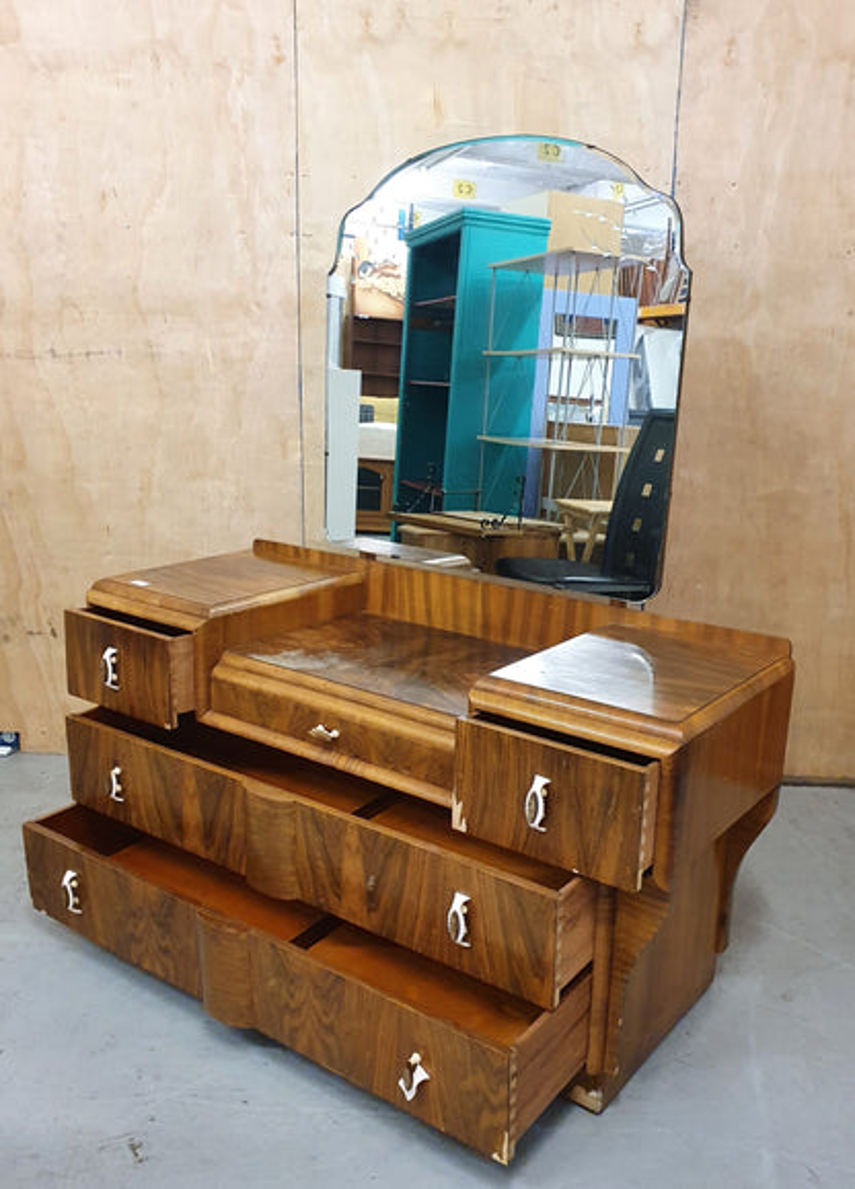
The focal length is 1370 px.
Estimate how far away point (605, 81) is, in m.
2.444
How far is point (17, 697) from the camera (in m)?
2.958
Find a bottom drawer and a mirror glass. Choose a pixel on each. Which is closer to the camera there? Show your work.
Bottom drawer: at (313, 980), depth ~ 184.0 cm
Mirror glass: at (500, 350), depth ~ 227.0 cm
Depths: 184.0 < 227.0
Answer: bottom drawer
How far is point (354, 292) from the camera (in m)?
2.435
